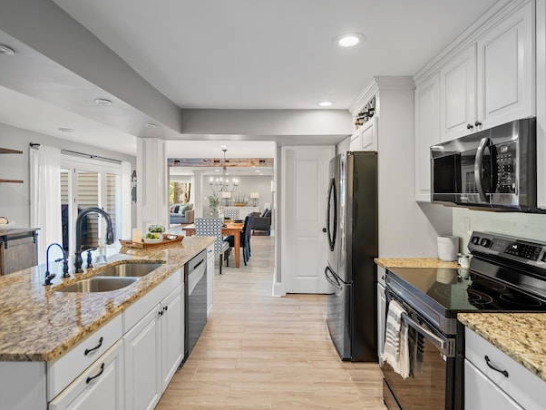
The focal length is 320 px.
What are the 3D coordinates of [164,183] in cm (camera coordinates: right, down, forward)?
(-138, -27, 405)

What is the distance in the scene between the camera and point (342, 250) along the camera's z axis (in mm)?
2706

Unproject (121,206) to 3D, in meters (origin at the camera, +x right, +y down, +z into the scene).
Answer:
(-3.60, 0.03, 7.56)

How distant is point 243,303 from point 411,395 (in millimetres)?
2630

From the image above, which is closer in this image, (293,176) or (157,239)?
(157,239)

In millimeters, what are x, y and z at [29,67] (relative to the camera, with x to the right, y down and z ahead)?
(-1267, -716, 1659)

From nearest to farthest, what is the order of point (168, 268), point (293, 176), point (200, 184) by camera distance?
point (168, 268), point (293, 176), point (200, 184)

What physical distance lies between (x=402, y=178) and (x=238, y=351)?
6.83ft

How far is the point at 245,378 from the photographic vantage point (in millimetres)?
2440

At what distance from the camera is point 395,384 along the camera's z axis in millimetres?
1920

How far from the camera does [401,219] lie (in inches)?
104

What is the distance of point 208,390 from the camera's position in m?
2.30

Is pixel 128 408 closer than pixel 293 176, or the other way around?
pixel 128 408

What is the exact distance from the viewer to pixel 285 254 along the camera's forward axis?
172 inches

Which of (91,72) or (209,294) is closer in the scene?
(91,72)

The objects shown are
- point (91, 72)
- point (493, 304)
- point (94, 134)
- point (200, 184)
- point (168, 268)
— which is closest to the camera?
point (493, 304)

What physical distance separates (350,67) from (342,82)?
1.08 feet

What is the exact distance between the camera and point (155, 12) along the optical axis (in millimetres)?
1673

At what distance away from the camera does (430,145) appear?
233 centimetres

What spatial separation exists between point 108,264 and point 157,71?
1.53 meters

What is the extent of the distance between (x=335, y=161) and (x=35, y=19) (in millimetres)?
2277

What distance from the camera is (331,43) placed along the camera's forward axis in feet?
6.63

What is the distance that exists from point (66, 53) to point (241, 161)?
6.67 metres
